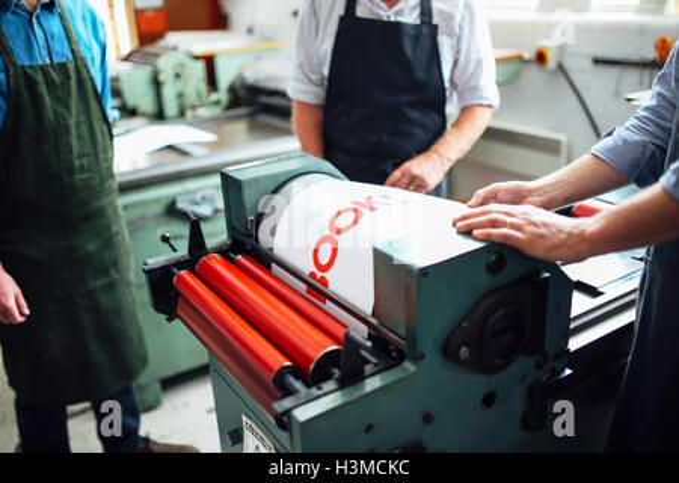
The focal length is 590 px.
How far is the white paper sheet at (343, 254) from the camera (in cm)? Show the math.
Endpoints: (287, 205), (478, 247)
Physical size ≈ 28.2 cm
Size in the image = sqrt((478 - 287)^2 + (247 - 205)^2) = 196 px
Depth = focal length * physical size / size in the image = 590 * 28.2 / 196 = 84.9 cm
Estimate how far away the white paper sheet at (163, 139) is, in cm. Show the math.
Endpoints: (116, 161), (216, 134)
Physical size ≈ 32.8 cm
Size in the image = sqrt((216 - 116)^2 + (161 - 134)^2) = 104 px
Depth = focal length * physical size / size in the image = 590 * 32.8 / 104 = 186.1 cm
